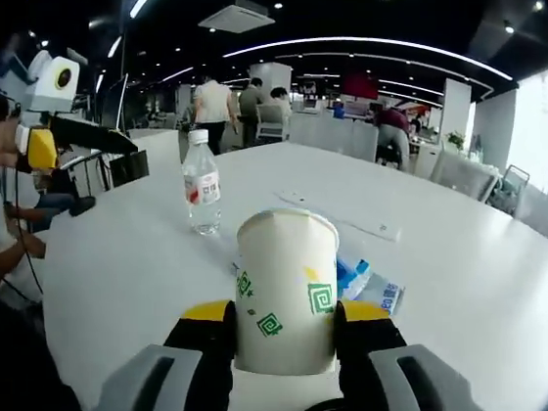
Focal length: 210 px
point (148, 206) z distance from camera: 43.7 centimeters
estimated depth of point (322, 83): 311.7 centimeters
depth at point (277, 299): 9.4 centimeters
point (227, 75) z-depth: 493.4 centimeters
